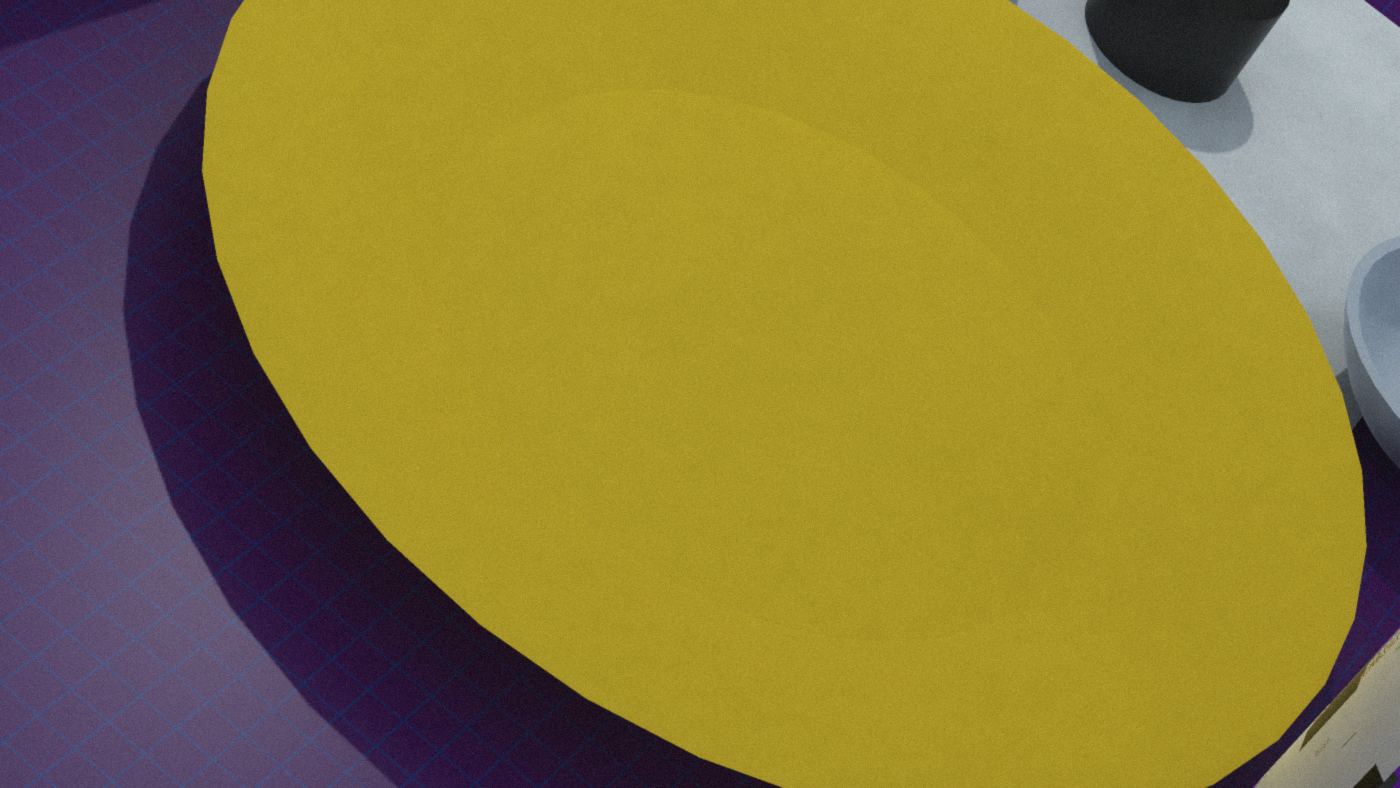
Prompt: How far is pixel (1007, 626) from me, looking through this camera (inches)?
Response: 25.8 inches.

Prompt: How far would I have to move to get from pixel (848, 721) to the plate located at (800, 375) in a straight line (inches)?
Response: 3.8 inches.

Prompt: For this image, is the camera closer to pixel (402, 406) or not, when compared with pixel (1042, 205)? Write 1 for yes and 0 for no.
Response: 1

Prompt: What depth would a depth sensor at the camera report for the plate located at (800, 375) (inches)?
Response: 26.7 inches.

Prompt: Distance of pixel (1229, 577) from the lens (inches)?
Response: 26.7 inches.

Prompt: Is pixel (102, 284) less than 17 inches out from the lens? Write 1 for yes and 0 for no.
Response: 0

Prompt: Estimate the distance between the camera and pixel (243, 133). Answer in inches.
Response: 24.9 inches.

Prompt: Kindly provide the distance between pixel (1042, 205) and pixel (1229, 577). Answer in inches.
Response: 4.2 inches.

